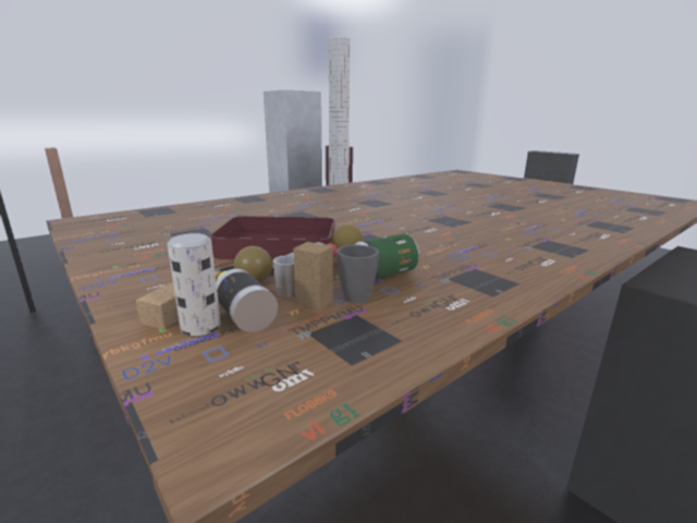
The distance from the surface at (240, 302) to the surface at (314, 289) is 0.123m.
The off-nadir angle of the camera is 70 degrees.
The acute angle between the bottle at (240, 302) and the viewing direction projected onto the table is 34 degrees.
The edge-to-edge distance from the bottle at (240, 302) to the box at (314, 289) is 0.051m.
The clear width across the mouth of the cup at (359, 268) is 0.059m.
